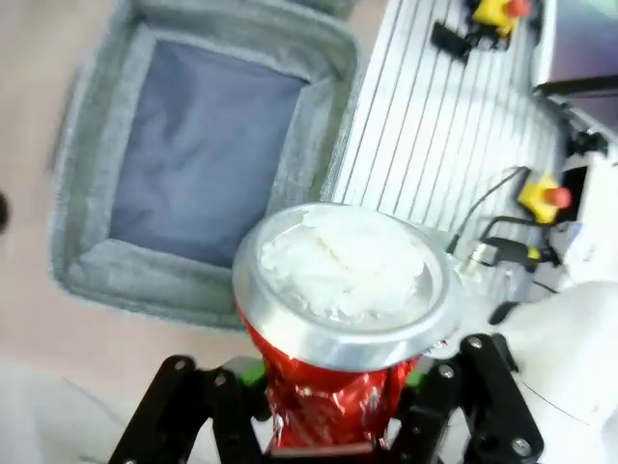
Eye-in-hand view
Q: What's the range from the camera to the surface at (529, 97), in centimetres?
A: ~57.3cm.
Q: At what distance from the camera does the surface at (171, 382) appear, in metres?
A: ~0.100m.
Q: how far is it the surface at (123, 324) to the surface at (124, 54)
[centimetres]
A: ~28.2cm.
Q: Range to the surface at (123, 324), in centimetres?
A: ~34.1cm.
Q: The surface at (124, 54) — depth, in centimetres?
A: ~27.1cm.
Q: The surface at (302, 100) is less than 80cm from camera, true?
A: Yes.
